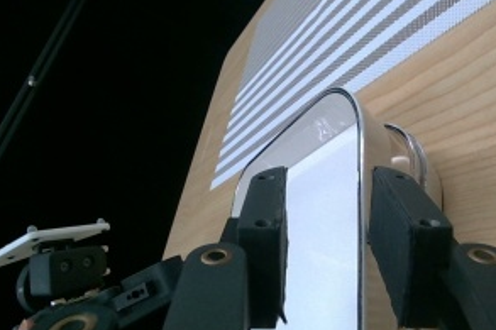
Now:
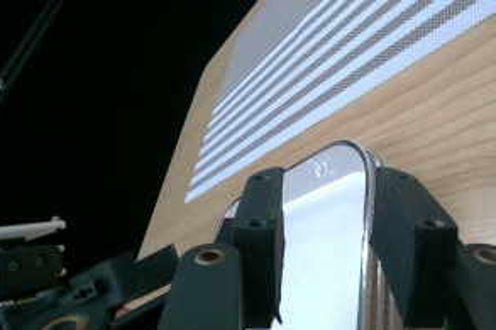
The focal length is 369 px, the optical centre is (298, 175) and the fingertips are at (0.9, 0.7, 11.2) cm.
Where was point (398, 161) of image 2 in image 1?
[431, 136]
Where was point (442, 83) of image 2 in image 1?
[478, 51]
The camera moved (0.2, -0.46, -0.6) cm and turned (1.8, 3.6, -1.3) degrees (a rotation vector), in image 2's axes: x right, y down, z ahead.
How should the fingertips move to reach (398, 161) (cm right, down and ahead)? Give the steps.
Match in image 1: (431, 136)
Lens distortion: small
Corrected for the turn = (431, 136) rotated by (-1.8, -3.6, 1.3) degrees = (406, 151)
Shift in y = 151 - 161 = -10 px
Pixels from centre = 151 - 175 = -24 px
Depth = (focal length * move down - pixels from centre * move ahead) / shift = (369 * (-0.46) - (-24) * (-0.6)) / (-10) = (-169.74 - 14.4) / (-10) = -184.14 / (-10) = 18.4 cm
Right of the camera = (x - centre x) * depth / focal length = (398 - 298) * 18.4 / 369 = 5.0 cm
Down from the camera = (y - centre y) * depth / focal length = (161 - 175) * 18.4 / 369 = -0.7 cm
Offset = (right, down, depth) - fingertips = (5.0, -0.7, 18.4) - (0.9, 0.7, 11.2) = (4.1, -1.4, 7.2) cm
If I closed now, would that point be between the fingertips? no
